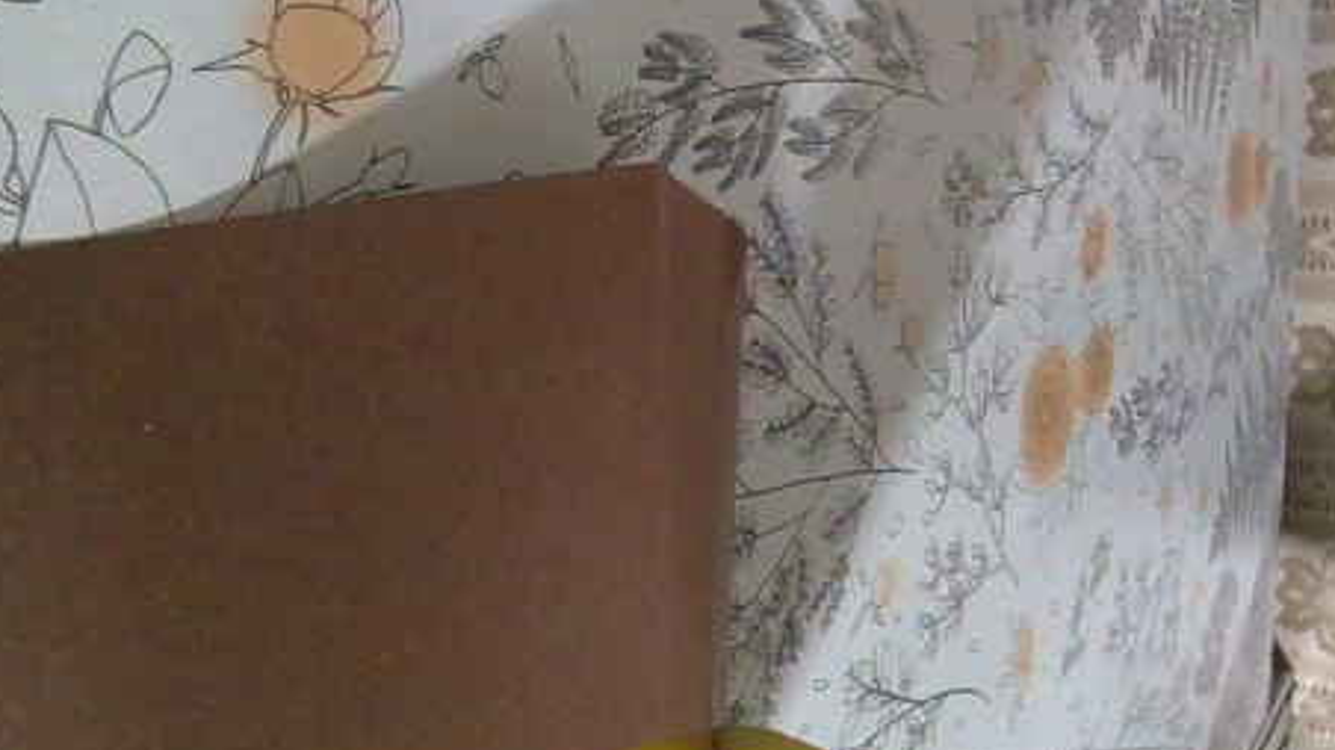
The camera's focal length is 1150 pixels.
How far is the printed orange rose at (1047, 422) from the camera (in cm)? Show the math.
Actual span ~ 3.8 cm
Opposite edges: (1047, 349), (1047, 482)
Apparent span = 482 - 349 = 133 px
Depth = focal length * actual span / apparent span = 1150 * 3.8 / 133 = 32.9 cm
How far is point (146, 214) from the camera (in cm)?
11.4
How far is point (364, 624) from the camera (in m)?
0.114
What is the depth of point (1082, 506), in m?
0.350
